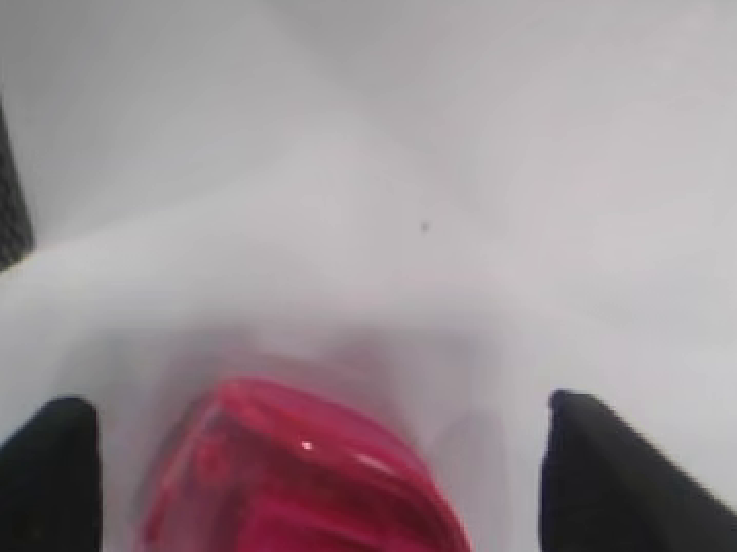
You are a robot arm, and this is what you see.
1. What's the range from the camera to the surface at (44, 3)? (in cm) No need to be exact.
12 centimeters
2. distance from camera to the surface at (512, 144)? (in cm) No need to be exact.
13 centimeters
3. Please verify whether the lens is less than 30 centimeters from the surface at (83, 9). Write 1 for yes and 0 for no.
1
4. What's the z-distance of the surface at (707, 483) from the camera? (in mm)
146 millimeters
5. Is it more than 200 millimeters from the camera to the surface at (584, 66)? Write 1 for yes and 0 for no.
0
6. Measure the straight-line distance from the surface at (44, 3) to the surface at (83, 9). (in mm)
5 millimeters
